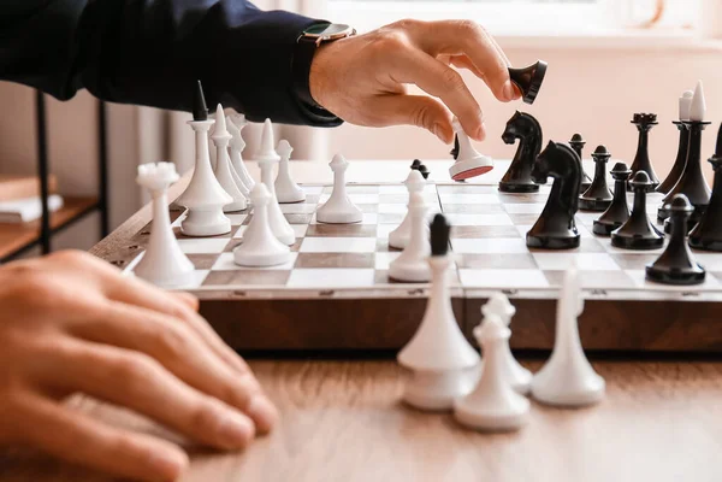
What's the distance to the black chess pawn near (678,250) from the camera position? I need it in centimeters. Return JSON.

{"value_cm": 80.5}

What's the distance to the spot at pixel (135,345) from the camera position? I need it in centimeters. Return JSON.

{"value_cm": 65.6}

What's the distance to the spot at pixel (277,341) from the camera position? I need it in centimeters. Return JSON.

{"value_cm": 77.4}

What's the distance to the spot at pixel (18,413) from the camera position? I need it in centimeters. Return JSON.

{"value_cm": 62.3}

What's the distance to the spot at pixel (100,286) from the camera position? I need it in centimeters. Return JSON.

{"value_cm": 67.6}

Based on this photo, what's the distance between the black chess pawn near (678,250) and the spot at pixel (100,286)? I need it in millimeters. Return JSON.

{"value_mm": 338}

